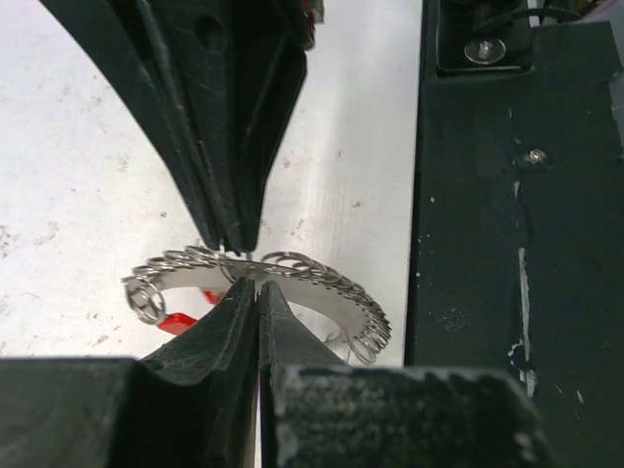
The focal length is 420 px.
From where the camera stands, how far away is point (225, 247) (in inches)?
6.27

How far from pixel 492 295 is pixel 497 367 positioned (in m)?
0.043

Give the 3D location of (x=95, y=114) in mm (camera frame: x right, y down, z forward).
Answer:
(-222, -122, 413)

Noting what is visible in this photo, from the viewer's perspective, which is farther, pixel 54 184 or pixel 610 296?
pixel 54 184

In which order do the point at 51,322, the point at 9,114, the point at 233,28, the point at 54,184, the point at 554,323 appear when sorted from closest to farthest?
the point at 233,28
the point at 554,323
the point at 51,322
the point at 54,184
the point at 9,114

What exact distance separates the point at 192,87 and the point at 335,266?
0.629ft

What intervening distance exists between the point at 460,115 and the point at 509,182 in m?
0.069

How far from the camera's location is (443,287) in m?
0.274

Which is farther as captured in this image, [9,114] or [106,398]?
[9,114]

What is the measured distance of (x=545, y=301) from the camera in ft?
0.852

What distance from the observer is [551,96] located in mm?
327

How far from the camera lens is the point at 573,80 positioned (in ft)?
1.085

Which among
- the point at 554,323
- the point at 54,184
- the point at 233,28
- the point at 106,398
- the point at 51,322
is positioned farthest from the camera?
the point at 54,184

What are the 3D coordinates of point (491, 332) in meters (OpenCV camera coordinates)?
(0.105, 0.058, 0.257)

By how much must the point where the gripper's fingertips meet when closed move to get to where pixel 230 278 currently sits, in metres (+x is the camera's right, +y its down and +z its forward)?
(-0.014, -0.001, 0.019)

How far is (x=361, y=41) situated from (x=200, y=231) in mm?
310

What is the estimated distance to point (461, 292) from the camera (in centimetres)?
27.1

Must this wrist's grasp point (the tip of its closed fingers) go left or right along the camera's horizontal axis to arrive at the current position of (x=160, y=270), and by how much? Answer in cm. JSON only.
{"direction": "left", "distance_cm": 4.3}

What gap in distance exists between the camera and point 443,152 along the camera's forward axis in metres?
0.321

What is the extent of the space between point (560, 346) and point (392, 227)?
0.119 meters

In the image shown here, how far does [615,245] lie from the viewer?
26.9 centimetres

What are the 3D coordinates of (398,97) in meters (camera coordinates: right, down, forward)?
(0.070, -0.111, 0.354)

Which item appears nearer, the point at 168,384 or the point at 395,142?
the point at 168,384

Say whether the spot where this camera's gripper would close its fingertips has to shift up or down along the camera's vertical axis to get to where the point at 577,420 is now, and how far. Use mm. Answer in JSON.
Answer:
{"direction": "down", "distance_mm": 78}

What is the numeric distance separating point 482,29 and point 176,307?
0.331 meters

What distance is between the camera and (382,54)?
1.248ft

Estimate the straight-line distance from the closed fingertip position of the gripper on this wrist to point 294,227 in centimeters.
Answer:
16.5
